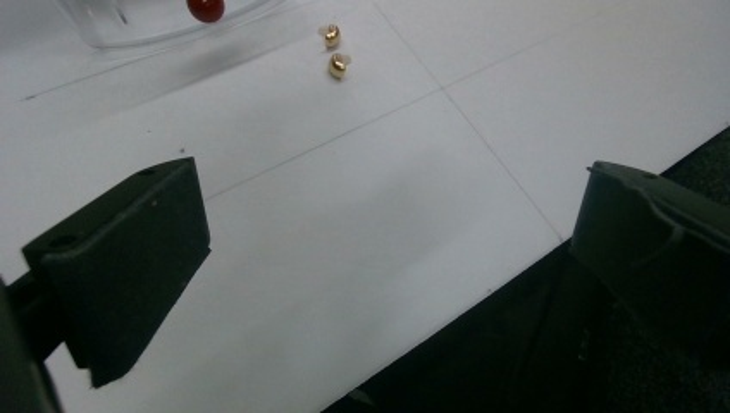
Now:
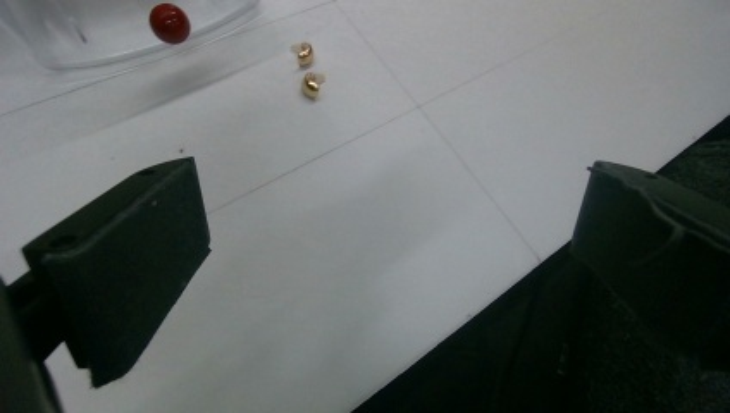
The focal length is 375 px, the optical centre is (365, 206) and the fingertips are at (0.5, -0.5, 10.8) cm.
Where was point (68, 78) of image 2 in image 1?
[110, 56]
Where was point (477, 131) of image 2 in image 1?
[501, 113]
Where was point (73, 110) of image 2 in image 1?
[114, 86]
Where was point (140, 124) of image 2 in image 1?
[175, 100]
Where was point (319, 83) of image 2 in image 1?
[346, 64]
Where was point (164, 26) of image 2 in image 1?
[200, 5]
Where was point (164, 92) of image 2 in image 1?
[198, 70]
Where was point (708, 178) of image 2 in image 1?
out of view
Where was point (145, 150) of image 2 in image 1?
[179, 124]
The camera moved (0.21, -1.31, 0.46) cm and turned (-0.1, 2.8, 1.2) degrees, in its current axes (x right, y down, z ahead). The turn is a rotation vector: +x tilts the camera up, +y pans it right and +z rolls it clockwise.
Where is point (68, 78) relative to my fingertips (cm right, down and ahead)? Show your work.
In image 1: (110, 56)
Lens distortion: small
Without the rotation = (110, 56) rotated by (0.1, -2.8, -1.2) degrees = (79, 56)
Disparity in y = 56 - 78 = -22 px
Pixels from centre = 56 - 206 = -150 px
Depth = (focal length × move down - pixels from centre × move ahead) / disparity = (375 × (-1.31) - (-150) × 0.46) / (-22) = (-491.25 - (-69)) / (-22) = -422.25 / (-22) = 19.2 cm
Right of the camera ≈ -15.4 cm
Down from the camera ≈ -6.7 cm
Offset = (right, down, depth) - fingertips = (-15.4, -6.7, 19.2) - (0.5, -0.5, 10.8) = (-15.9, -6.2, 8.4) cm
Is that point where the fingertips would close? no
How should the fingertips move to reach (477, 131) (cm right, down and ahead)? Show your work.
In image 1: (501, 113)
Lens distortion: small
Without the rotation = (501, 113) rotated by (0.1, -2.8, -1.2) degrees = (479, 111)
Disparity in y = 111 - 131 = -20 px
Pixels from centre = 111 - 206 = -95 px
Depth = (focal length × move down - pixels from centre × move ahead) / disparity = (375 × (-1.31) - (-95) × 0.46) / (-20) = (-491.25 - (-43.7)) / (-20) = -447.55 / (-20) = 22.4 cm
Right of the camera = (x - centre x) × depth / focal length = (477 - 365) × 22.4 / 375 = 6.7 cm
Down from the camera = (y - centre y) × depth / focal length = (131 - 206) × 22.4 / 375 = -4.5 cm
Offset = (right, down, depth) - fingertips = (6.7, -4.5, 22.4) - (0.5, -0.5, 10.8) = (6.2, -4.0, 11.6) cm
Is that point where the fingertips would close? no
